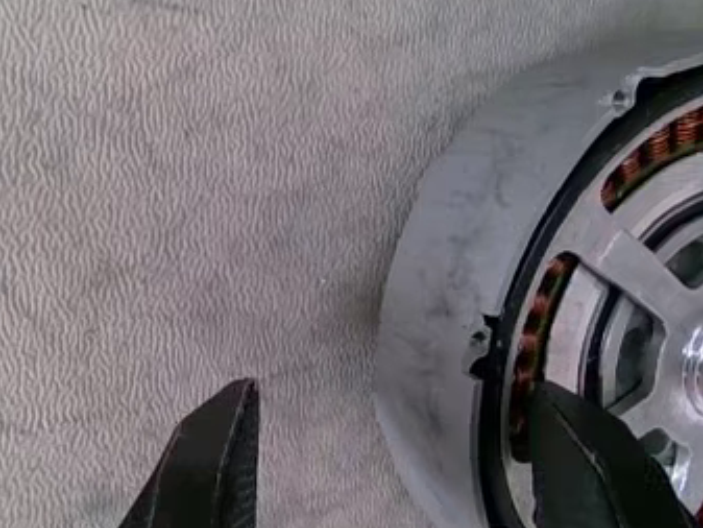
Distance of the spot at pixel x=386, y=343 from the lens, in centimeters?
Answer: Approx. 12.8cm.
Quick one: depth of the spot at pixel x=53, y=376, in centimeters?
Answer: Approx. 10.7cm.
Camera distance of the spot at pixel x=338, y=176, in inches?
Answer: Approx. 4.8in.
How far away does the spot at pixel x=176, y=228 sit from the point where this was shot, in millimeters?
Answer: Approx. 112mm.
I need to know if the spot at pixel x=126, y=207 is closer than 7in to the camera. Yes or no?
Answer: Yes.
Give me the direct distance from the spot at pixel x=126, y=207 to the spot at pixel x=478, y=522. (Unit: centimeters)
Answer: Approx. 6.3cm.
